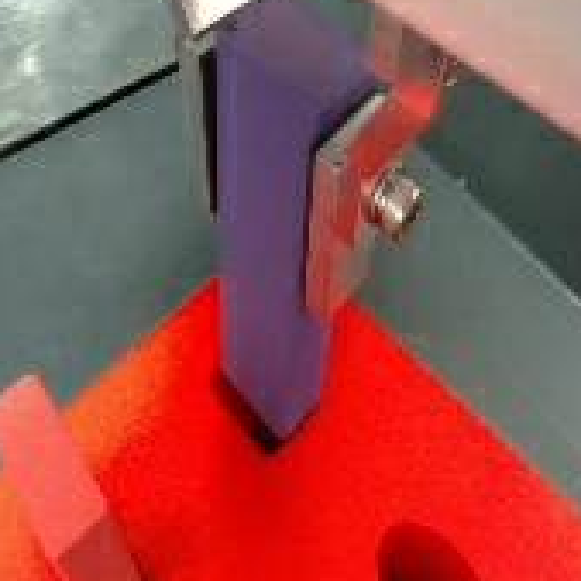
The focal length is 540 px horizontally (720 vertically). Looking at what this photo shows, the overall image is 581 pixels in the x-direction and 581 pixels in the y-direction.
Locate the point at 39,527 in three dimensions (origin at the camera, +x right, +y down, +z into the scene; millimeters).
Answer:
(-57, 40, 115)

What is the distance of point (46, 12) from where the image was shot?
1.170 feet

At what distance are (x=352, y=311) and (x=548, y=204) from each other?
135 mm

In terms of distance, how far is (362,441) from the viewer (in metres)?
0.184

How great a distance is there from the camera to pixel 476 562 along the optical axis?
163 millimetres

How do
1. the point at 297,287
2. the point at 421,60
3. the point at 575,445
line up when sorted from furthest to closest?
1. the point at 575,445
2. the point at 297,287
3. the point at 421,60

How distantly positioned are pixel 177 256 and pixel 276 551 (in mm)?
166

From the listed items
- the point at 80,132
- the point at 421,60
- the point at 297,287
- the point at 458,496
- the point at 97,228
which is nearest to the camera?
the point at 421,60

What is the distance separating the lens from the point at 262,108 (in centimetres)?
13.2

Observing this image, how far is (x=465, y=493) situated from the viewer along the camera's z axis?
17.5 cm

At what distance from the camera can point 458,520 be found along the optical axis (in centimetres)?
17.0

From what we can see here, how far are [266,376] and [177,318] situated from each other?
4.9 centimetres

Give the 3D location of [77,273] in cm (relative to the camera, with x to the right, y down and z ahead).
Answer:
(-11.9, -0.7, 29.3)

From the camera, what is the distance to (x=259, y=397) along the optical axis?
0.188m

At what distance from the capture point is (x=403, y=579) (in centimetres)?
18.8

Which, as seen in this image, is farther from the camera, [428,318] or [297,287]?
[428,318]

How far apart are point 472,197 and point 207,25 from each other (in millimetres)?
222

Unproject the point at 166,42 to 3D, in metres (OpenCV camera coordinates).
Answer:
(-0.090, -0.134, 0.389)

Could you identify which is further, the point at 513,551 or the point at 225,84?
the point at 513,551

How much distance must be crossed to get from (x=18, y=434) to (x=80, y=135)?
0.265m

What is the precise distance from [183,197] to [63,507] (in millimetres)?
221

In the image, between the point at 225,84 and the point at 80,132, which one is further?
the point at 80,132

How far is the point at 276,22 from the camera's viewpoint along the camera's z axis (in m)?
0.137
